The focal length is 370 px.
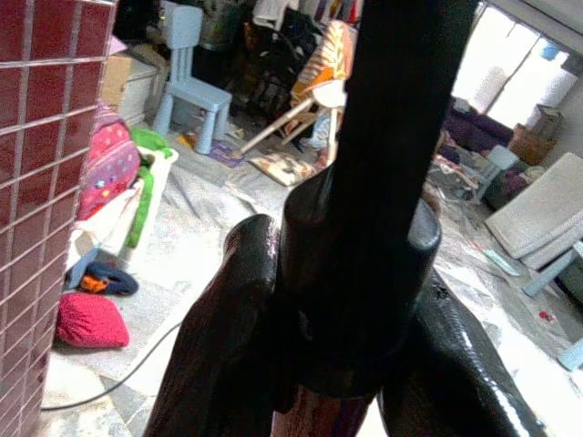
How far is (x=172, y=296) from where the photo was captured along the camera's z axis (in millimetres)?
1063

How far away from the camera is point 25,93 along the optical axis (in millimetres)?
283

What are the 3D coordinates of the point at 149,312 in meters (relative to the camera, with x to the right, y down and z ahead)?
(-0.390, 0.259, 0.991)

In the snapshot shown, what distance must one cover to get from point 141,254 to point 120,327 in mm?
227

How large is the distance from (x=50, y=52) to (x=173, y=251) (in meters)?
0.97

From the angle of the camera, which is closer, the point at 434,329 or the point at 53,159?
the point at 434,329

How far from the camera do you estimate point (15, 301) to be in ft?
1.32

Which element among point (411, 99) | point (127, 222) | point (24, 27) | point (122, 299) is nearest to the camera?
point (411, 99)

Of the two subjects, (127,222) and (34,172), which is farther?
(127,222)

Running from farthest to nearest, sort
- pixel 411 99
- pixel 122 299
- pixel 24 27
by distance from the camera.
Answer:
1. pixel 122 299
2. pixel 24 27
3. pixel 411 99

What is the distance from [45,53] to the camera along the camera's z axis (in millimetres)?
286

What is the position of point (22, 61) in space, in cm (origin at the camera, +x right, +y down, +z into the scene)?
(-19.7, -11.2, 26.8)

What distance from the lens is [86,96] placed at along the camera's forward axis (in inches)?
14.29

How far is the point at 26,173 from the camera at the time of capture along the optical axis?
0.33 metres

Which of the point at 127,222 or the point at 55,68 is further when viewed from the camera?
the point at 127,222

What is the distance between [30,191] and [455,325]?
39.9 centimetres

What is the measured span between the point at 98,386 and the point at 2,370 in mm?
417

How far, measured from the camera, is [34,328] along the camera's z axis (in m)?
0.48

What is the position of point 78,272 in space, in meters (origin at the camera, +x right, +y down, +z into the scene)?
(-0.546, 0.142, 0.931)

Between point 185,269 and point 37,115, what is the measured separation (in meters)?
0.90

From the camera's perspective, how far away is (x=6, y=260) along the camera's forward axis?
1.177 ft

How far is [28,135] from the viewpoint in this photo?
309 millimetres

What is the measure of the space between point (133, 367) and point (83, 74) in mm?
739
